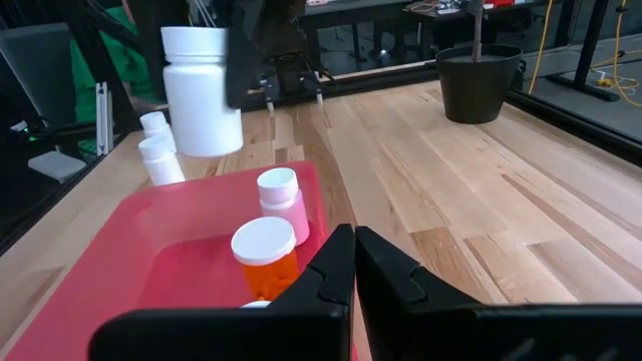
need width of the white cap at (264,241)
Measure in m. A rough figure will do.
0.04m

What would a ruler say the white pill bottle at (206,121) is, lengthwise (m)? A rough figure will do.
0.07m

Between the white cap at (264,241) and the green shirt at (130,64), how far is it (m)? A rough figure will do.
1.36m

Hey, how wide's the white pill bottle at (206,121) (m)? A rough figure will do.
0.03m

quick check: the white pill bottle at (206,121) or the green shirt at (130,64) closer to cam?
the white pill bottle

